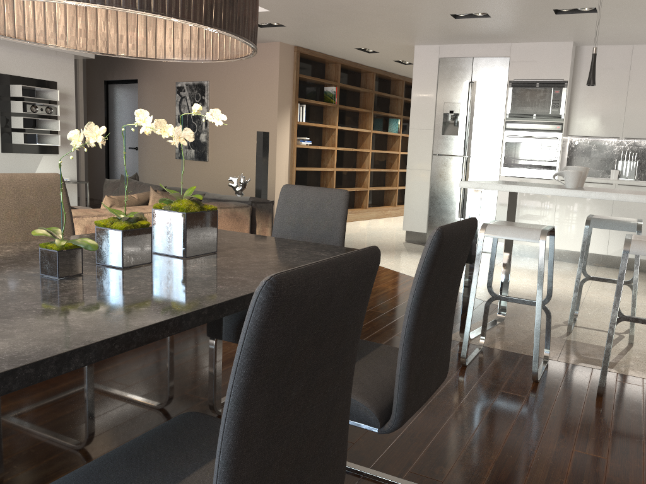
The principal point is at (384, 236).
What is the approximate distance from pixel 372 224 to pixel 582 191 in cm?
589

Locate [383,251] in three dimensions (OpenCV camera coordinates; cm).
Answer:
(0, 18, 648)

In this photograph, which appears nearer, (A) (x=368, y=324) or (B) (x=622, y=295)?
(A) (x=368, y=324)

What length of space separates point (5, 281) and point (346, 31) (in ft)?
18.4

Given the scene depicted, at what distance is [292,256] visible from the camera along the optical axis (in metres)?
1.96

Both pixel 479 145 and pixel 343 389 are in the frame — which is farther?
pixel 479 145

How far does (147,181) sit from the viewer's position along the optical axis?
9.17m

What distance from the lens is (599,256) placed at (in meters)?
6.36

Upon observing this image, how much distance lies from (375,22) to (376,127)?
12.9 ft

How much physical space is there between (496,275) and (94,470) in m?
4.75

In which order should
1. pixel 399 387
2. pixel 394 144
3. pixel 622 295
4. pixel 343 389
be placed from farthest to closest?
pixel 394 144 → pixel 622 295 → pixel 399 387 → pixel 343 389

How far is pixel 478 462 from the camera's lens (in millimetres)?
2109

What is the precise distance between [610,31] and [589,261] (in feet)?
8.22

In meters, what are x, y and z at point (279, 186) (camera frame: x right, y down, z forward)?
(-1.44, -0.68, 7.61)

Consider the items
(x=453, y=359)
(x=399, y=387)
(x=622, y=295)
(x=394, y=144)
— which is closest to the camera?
(x=399, y=387)

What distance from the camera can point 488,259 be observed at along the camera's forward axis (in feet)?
20.9

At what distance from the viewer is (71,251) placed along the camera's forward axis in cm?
148

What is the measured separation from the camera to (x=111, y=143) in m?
9.75

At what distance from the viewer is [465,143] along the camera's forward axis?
6.89 metres

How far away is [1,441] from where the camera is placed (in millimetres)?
1356

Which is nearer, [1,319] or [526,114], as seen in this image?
[1,319]

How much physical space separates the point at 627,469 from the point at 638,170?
17.1ft

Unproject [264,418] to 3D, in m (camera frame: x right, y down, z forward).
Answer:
(-0.18, 0.27, 0.83)
